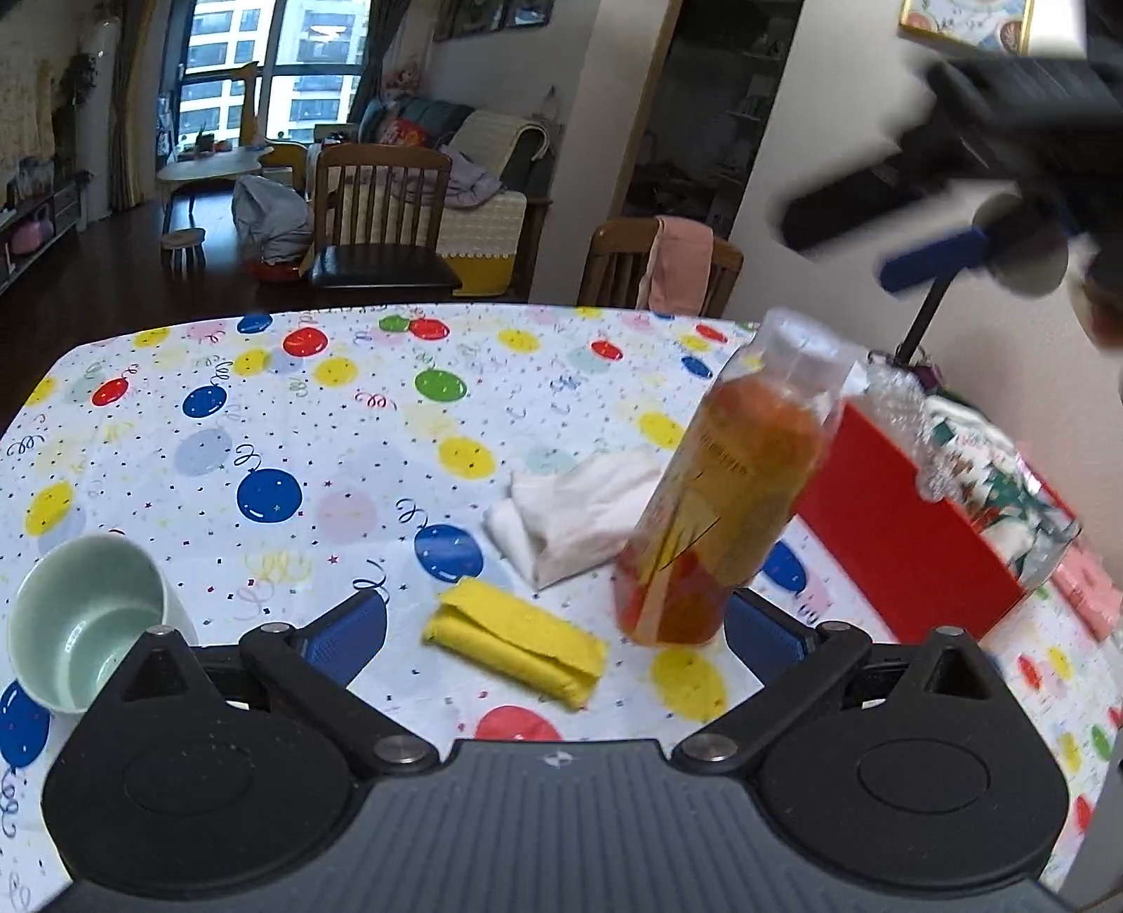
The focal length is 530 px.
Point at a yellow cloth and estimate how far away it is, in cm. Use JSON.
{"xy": [509, 635], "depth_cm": 23.9}
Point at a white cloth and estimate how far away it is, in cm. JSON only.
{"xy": [559, 524], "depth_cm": 29.5}
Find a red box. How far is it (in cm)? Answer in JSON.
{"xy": [914, 556], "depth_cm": 29.7}
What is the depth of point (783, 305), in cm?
106.6
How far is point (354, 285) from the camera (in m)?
1.278
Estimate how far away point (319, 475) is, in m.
0.316
